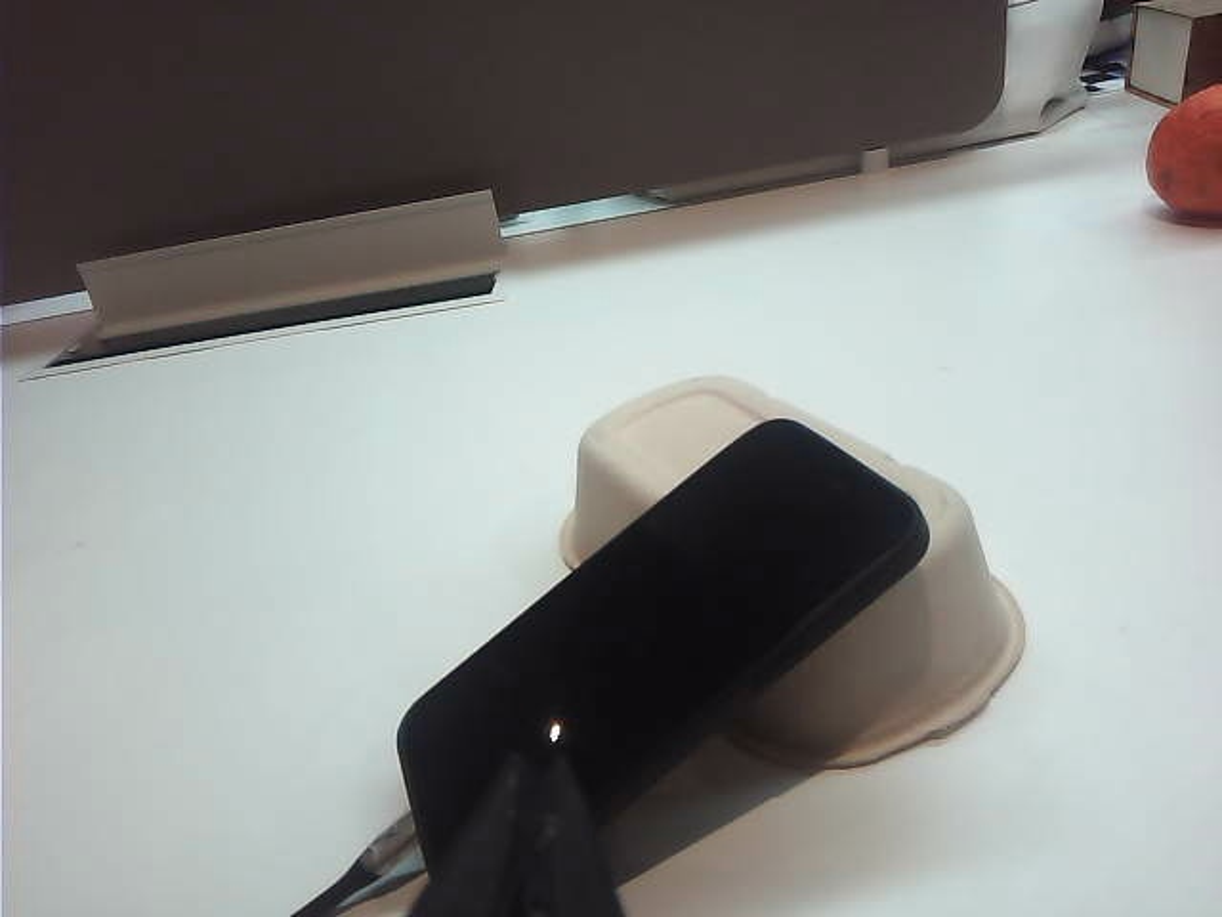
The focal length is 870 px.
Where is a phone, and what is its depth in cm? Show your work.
Position in the image: (711, 597)
Opposite edges: (419, 836), (866, 468)
Size in pixels = √((866 - 419)² + (836 - 468)²) = 579 px
Physical size ≈ 16.3 cm
Distance from the camera = focal length × physical size / size in pixels = 870 × 16.3 / 579 = 24.5 cm
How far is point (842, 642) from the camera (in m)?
0.249
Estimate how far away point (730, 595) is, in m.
0.244
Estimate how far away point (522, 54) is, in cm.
68.5
